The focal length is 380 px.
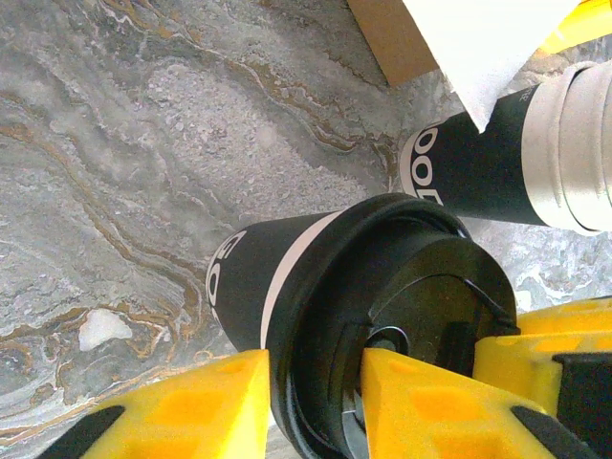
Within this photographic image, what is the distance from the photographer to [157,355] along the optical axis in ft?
0.603

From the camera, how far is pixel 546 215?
19.4cm

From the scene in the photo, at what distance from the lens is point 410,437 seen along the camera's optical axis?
5.5 centimetres

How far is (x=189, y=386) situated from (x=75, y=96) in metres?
0.149

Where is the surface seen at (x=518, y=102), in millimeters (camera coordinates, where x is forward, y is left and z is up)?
(193, -108, 66)

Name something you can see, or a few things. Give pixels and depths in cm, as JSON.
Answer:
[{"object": "black lid", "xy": [421, 316], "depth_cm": 10.3}, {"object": "napkin", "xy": [478, 48], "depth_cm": 19.4}]

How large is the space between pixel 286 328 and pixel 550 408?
0.062 metres

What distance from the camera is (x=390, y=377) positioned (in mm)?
74

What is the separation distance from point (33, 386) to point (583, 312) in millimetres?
212

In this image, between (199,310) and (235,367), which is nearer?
(235,367)

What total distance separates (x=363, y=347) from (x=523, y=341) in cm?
4.7

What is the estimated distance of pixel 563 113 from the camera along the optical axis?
0.170 meters

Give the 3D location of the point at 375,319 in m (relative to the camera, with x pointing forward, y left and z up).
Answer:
(0.092, -0.016, -0.022)

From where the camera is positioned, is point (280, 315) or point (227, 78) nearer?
point (280, 315)

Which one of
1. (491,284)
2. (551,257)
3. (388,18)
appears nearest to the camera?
(491,284)

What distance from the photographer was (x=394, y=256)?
0.096 metres

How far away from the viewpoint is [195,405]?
7.0 centimetres

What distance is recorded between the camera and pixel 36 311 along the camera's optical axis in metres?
0.157
